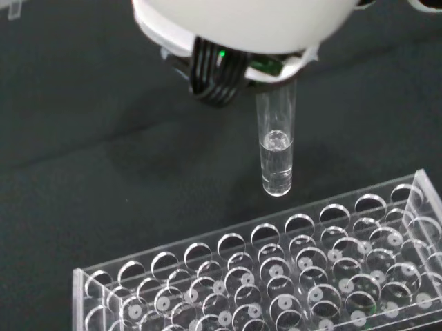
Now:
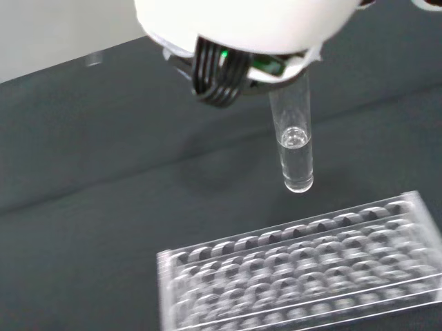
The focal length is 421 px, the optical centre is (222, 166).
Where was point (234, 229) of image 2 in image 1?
[179, 230]
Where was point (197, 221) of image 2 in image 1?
[129, 220]
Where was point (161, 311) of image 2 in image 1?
out of view
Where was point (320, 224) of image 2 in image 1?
[293, 220]
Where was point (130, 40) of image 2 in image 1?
out of view
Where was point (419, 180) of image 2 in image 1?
[421, 154]
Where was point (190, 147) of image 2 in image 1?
[121, 120]
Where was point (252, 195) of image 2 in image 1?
[202, 182]
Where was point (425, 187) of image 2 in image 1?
[430, 164]
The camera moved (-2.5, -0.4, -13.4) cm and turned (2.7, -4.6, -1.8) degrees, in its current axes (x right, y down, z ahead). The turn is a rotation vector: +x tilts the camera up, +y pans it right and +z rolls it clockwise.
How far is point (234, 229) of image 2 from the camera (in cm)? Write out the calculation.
Same point in image 1: (179, 230)
Lens distortion: small
Corrected for the turn = (179, 230) rotated by (-2.7, 4.6, 1.8) degrees = (210, 249)
Shift in x = 210 - 234 = -24 px
Pixels from centre = 210 - 222 = -12 px
Depth = (focal length * move right - pixels from centre * move ahead) / shift = (421 * (-2.5) - (-12) * (-13.4)) / (-24) = (-1052.5 - 160.8) / (-24) = -1213.3 / (-24) = 50.6 cm
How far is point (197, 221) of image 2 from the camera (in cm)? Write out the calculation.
Same point in image 1: (129, 220)
Lens distortion: small
Corrected for the turn = (129, 220) rotated by (-2.7, 4.6, 1.8) degrees = (161, 237)
Shift in x = 161 - 197 = -36 px
Pixels from centre = 161 - 222 = -61 px
Depth = (focal length * move right - pixels from centre * move ahead) / shift = (421 * (-2.5) - (-61) * (-13.4)) / (-36) = (-1052.5 - 817.4) / (-36) = -1869.9 / (-36) = 51.9 cm
